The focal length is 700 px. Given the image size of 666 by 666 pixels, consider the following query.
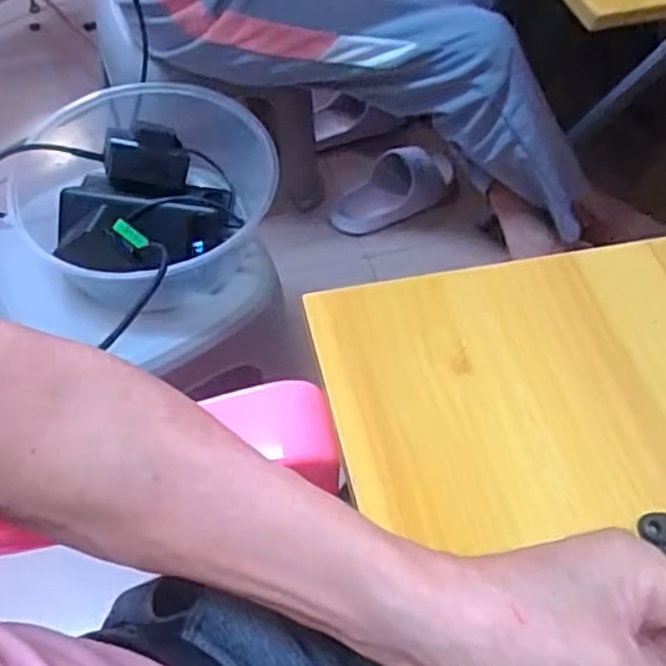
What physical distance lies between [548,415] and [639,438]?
0.145 ft

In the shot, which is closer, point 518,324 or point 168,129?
point 518,324

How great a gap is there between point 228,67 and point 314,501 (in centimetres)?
64.8

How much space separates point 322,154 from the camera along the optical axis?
1212mm

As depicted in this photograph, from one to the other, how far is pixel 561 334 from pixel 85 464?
0.263 meters

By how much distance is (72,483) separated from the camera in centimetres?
29.6

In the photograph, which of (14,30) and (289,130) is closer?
(289,130)

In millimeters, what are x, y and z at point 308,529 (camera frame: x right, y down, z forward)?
(-11, 78, 287)

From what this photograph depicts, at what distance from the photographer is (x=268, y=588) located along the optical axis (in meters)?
0.293

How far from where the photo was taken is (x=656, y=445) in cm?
38.2

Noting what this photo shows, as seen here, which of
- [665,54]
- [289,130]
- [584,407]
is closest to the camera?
[584,407]

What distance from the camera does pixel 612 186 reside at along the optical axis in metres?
1.100

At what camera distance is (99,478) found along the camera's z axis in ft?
0.971

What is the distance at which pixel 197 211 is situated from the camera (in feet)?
2.104

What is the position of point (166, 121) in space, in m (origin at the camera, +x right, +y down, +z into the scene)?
(-0.176, -0.223, 0.712)

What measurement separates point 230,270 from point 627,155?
68.6cm

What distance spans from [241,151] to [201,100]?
2.62 inches

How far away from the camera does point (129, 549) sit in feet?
1.005

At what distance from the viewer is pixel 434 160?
111.1 centimetres

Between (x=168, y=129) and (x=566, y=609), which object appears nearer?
(x=566, y=609)

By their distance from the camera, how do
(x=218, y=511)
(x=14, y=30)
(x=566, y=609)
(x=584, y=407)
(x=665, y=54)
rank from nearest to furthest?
(x=566, y=609) < (x=218, y=511) < (x=584, y=407) < (x=665, y=54) < (x=14, y=30)

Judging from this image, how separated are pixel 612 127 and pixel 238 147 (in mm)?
592

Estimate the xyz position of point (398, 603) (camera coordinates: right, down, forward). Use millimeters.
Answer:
(23, 101, 275)
